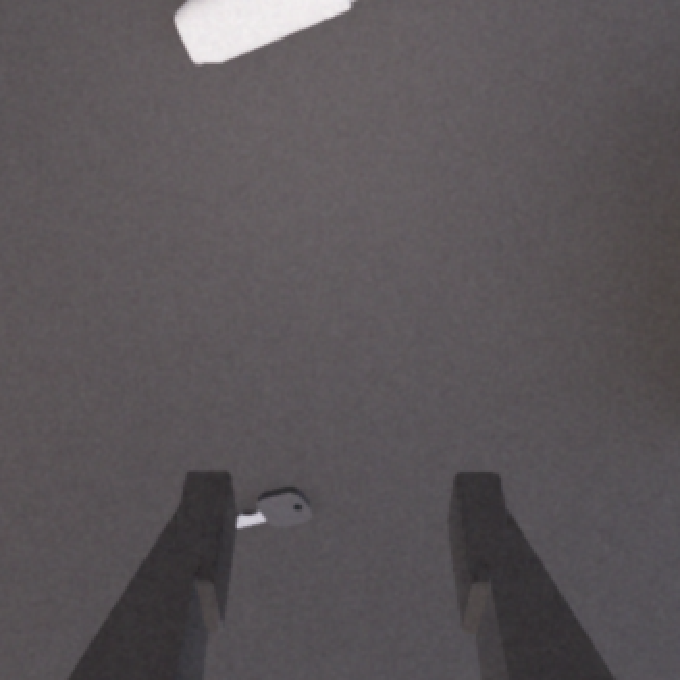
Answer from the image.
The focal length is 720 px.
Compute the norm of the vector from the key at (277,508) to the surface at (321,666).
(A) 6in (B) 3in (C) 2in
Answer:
A
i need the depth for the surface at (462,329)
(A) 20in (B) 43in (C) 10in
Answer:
C
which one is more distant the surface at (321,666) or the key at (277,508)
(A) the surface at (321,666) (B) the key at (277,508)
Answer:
A
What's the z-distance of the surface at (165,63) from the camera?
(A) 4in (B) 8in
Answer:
B
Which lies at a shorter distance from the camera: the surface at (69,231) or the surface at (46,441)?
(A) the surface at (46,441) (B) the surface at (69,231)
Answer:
B
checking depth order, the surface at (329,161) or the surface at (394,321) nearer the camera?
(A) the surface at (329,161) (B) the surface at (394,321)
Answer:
A
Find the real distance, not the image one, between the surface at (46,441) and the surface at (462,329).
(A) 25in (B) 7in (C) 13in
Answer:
B
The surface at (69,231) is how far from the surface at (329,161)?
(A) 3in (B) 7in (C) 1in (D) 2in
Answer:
A
